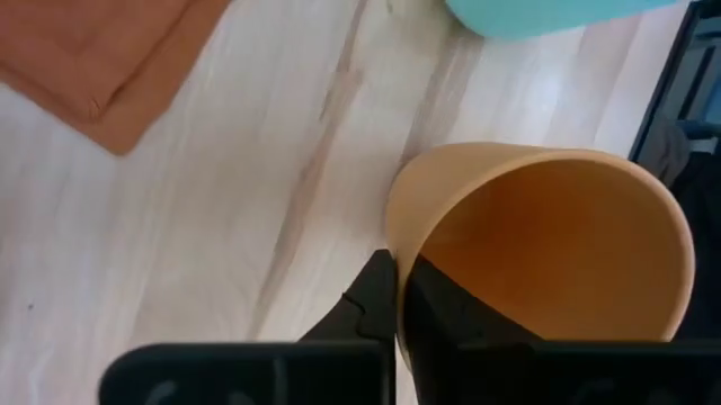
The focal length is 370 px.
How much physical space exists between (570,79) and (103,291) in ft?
0.912

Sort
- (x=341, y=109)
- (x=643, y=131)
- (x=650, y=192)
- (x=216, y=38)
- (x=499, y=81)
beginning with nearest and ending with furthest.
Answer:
(x=650, y=192) < (x=216, y=38) < (x=341, y=109) < (x=499, y=81) < (x=643, y=131)

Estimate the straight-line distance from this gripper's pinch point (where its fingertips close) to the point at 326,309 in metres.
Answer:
0.091

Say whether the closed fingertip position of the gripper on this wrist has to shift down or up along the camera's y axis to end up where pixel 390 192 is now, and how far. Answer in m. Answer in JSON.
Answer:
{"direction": "up", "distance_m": 0.025}

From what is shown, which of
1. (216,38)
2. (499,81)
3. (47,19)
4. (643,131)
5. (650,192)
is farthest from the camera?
(643,131)

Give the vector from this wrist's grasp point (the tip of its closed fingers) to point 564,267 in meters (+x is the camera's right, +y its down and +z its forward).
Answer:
(0.063, 0.003, 0.021)

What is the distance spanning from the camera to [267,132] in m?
0.159

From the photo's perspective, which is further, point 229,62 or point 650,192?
point 229,62

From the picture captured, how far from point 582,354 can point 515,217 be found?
13.2 cm

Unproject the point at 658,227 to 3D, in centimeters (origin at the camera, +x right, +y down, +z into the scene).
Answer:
(8.0, 0.6, 9.8)

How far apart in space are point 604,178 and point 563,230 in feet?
0.118

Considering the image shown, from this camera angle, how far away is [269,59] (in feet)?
0.503

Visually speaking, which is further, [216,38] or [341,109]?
[341,109]

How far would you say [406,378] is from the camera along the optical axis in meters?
0.221

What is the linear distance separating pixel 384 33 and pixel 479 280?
0.401ft

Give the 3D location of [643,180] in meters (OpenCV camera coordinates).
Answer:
(0.070, -0.006, 0.090)

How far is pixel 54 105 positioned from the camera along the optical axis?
0.124m

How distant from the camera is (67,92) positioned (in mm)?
123

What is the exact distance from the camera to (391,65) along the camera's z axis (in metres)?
0.177

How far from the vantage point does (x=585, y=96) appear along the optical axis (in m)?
0.242

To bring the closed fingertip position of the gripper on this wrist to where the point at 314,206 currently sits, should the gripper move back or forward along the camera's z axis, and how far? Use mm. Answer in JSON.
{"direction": "forward", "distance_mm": 65}

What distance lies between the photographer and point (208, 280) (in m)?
0.160

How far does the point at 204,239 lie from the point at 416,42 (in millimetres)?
137

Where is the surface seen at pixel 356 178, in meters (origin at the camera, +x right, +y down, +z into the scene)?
(-0.003, -0.014, 0.181)

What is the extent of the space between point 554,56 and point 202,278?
9.23 inches

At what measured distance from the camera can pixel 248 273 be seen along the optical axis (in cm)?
16.7

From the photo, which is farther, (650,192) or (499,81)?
(499,81)
